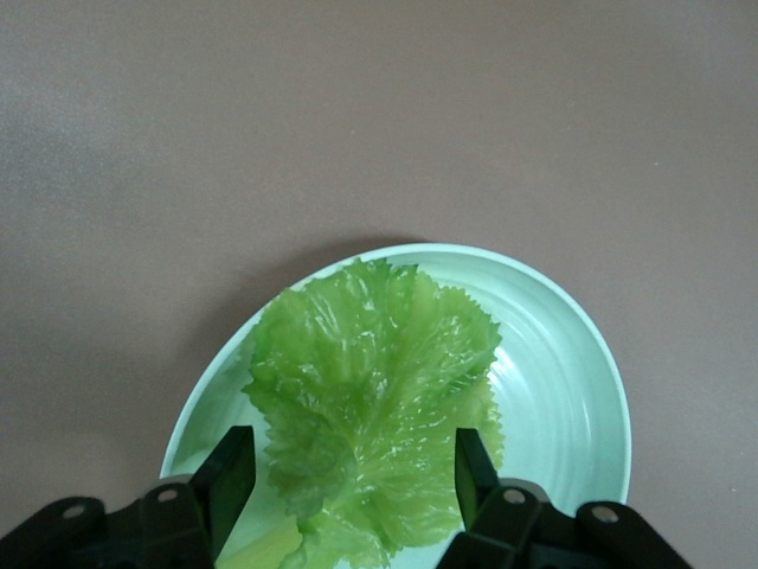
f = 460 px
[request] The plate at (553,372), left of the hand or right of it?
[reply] Right.
